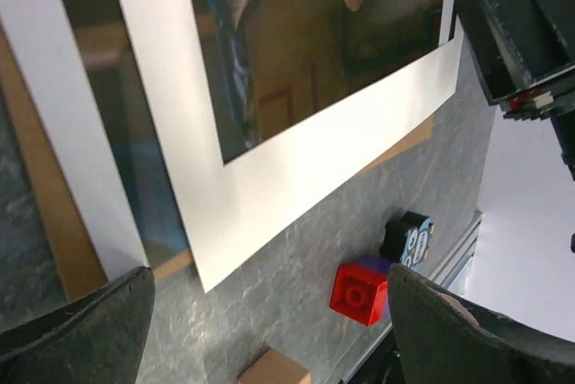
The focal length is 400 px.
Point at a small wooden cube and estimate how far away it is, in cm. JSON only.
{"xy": [274, 383], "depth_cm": 22.1}
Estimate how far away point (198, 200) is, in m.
0.161
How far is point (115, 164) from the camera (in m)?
0.130
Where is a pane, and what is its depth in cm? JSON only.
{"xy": [104, 18], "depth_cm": 11.4}
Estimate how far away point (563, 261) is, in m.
0.549
